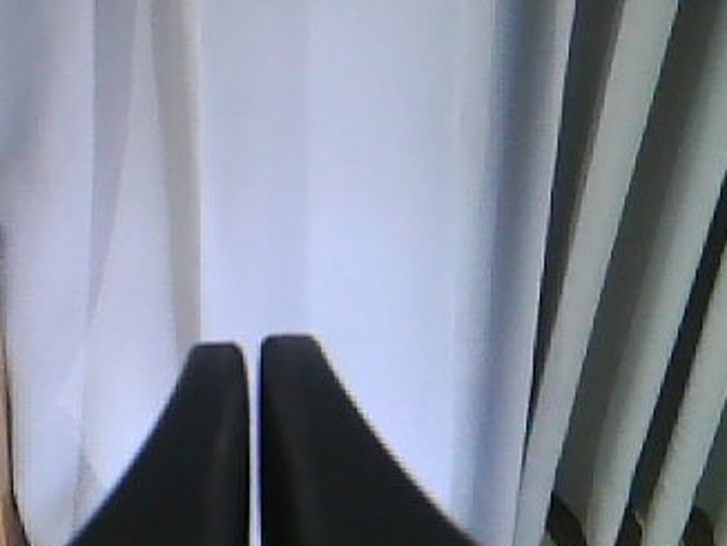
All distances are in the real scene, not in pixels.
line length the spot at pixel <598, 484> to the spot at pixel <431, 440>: 336 mm
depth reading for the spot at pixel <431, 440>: 1005 mm
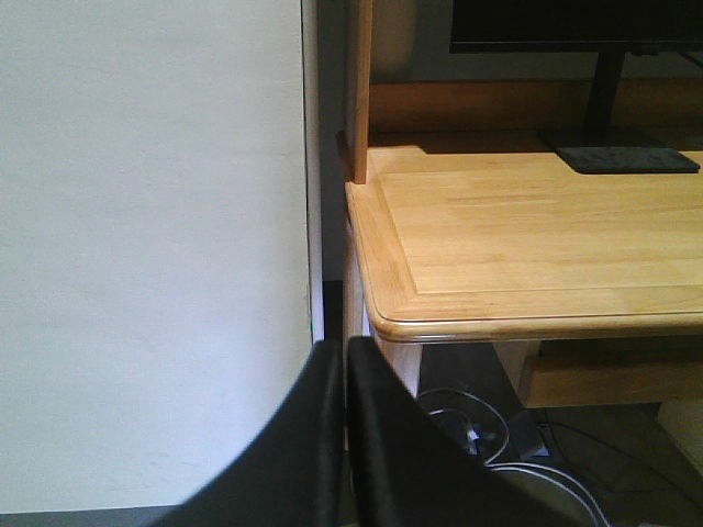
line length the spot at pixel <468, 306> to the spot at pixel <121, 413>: 653 mm
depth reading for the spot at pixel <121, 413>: 883 mm
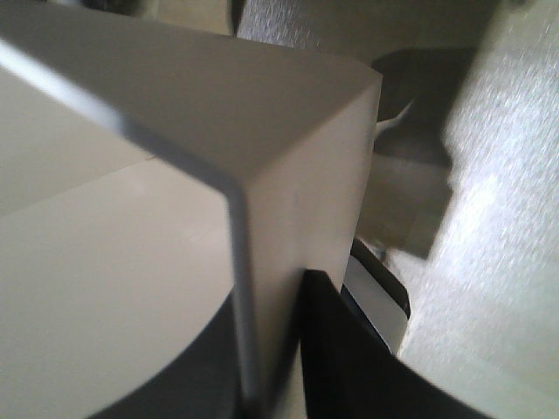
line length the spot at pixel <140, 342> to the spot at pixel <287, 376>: 189 mm
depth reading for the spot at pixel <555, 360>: 696 mm
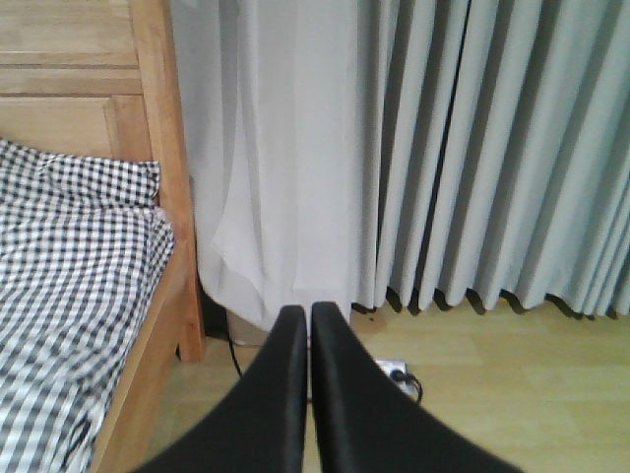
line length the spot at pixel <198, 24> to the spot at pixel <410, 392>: 1037 mm
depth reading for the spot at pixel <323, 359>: 93 mm
